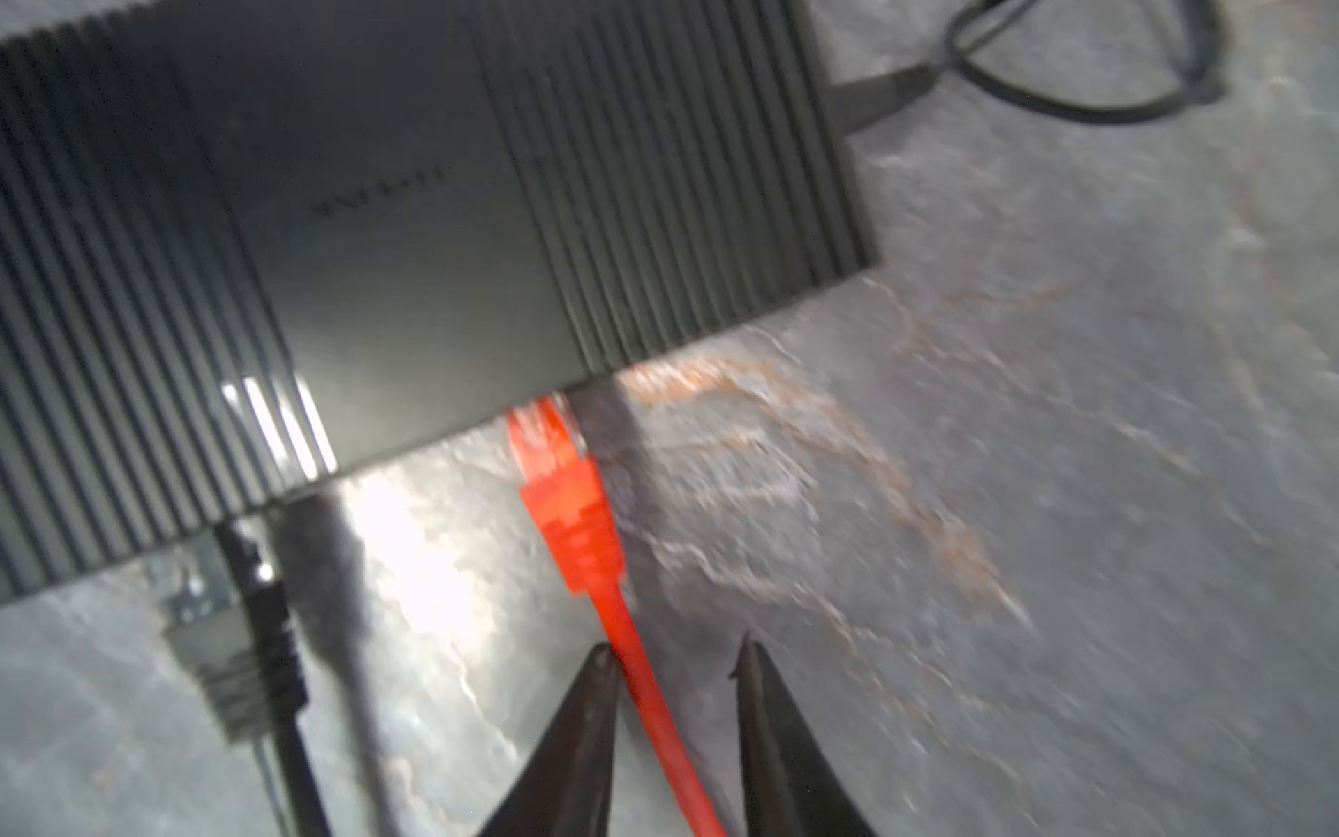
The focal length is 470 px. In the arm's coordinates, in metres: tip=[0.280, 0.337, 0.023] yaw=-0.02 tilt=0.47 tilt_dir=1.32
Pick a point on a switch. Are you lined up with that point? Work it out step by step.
Switch: pixel (405, 217)
Where the gripper would land: (667, 648)
Error right in the picture ≈ -0.042 m
Error up in the picture ≈ 0.076 m
Picture right, in the arm's axes = (cos(yaw), sin(yaw)) = (cos(-0.02), sin(-0.02)) = (1.000, -0.020)
Picture up, in the arm's axes = (-sin(yaw), cos(yaw)) = (0.020, 1.000)
Move = error right × picture right + error up × picture up = -0.042 × (1.000, -0.020) + 0.076 × (0.020, 1.000) = (-0.040, 0.077) m
New position = tip + move = (0.280, 0.337) + (-0.040, 0.077) = (0.240, 0.414) m
Length of the move = √((-0.040)² + 0.077²) = 0.087 m
Lined up (within 0.02 m)? 0.087 ≥ 0.02, so no
